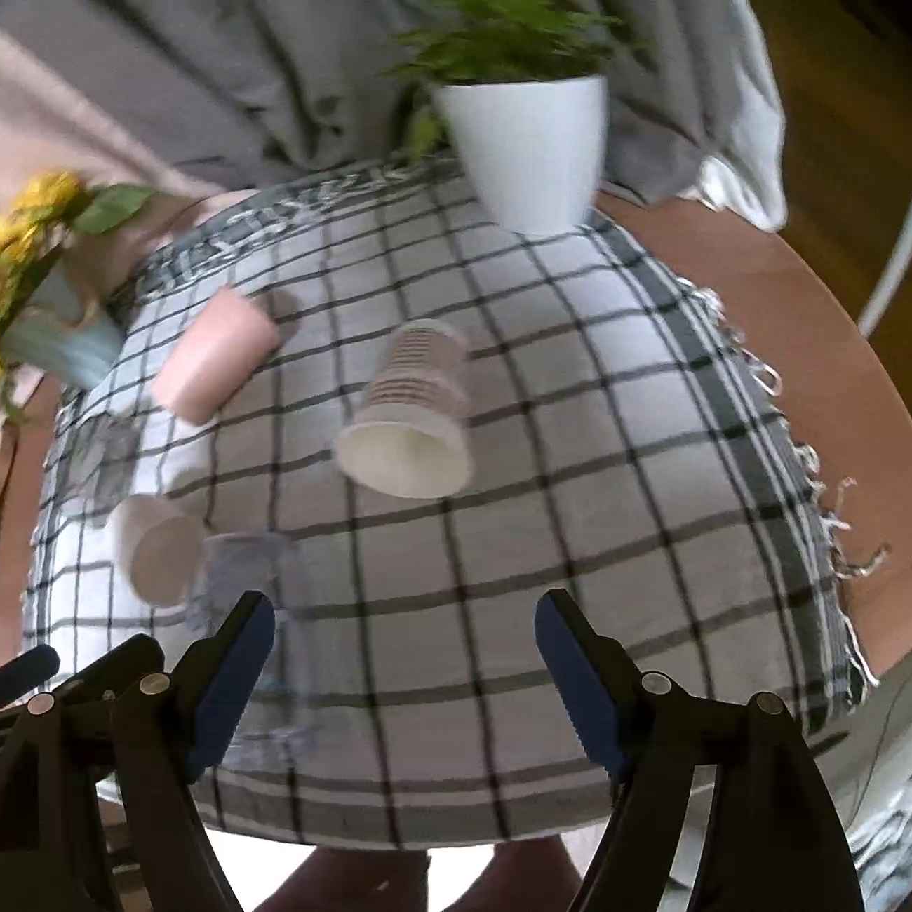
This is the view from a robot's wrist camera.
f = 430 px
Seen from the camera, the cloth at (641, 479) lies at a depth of 223mm.
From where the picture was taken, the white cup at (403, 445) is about 216mm away.
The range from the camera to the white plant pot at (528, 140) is 237mm.
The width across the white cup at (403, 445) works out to 58mm.
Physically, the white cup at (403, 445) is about 108mm in length.
